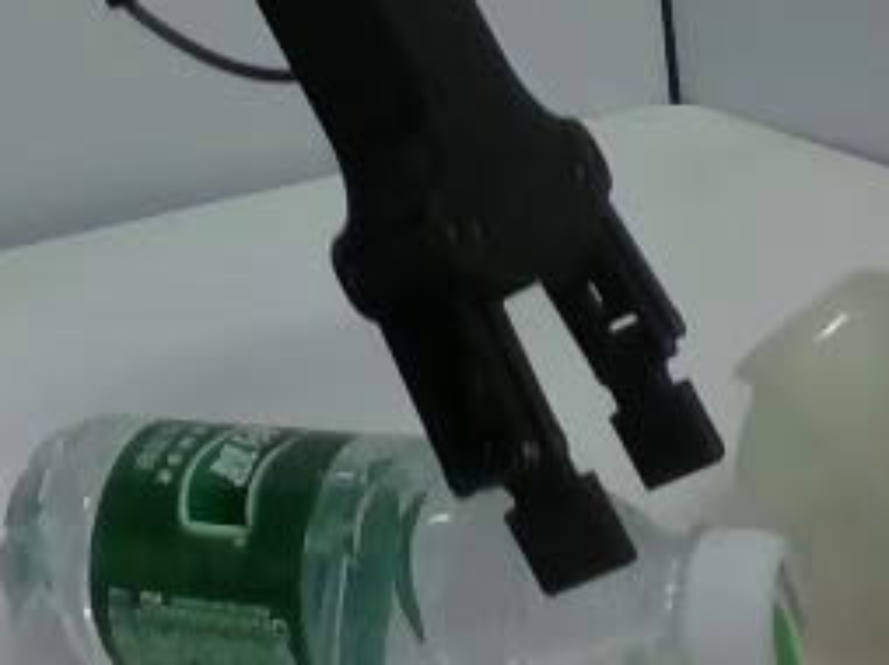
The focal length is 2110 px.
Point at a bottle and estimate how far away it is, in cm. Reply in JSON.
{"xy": [239, 565], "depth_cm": 45.1}
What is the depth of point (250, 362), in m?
0.703
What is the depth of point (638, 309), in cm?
41.4
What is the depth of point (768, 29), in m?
0.889
